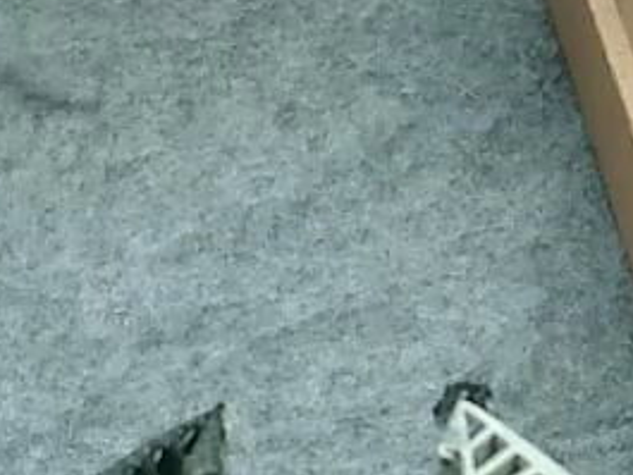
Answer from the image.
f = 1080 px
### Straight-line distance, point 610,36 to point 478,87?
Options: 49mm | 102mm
49mm

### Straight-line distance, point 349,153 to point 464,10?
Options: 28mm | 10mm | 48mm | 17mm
48mm

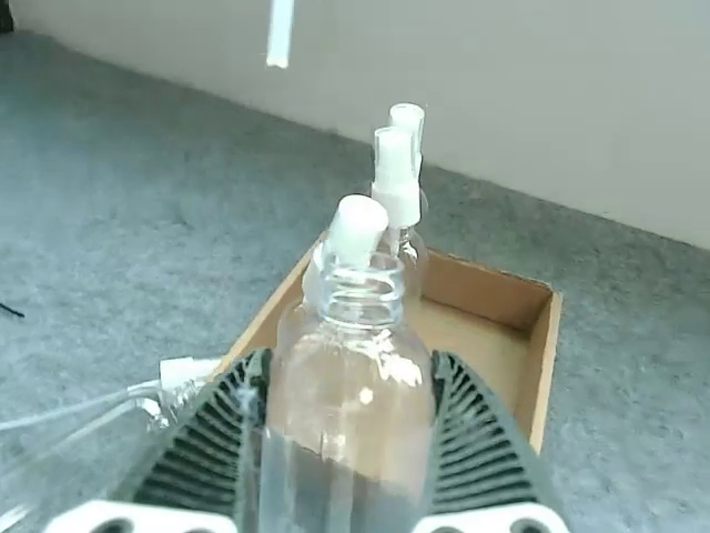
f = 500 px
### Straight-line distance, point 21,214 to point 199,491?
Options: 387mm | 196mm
387mm

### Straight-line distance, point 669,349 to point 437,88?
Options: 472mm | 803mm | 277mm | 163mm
277mm

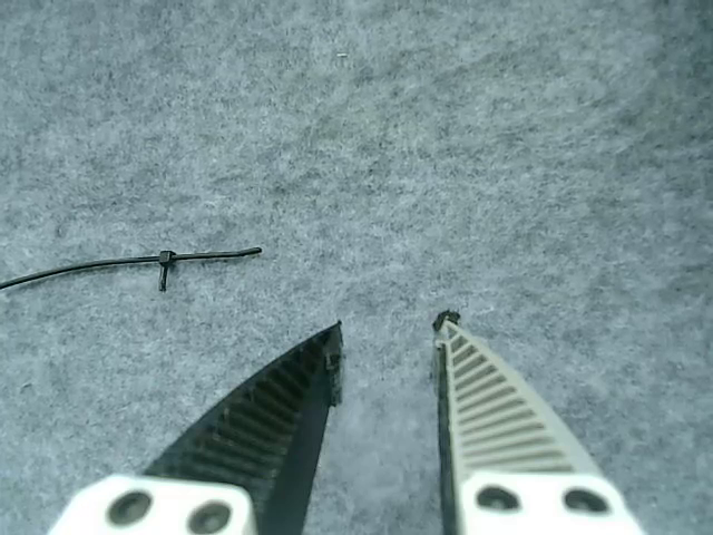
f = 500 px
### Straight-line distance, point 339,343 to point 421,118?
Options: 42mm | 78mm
78mm

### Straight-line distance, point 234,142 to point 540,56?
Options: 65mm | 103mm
103mm

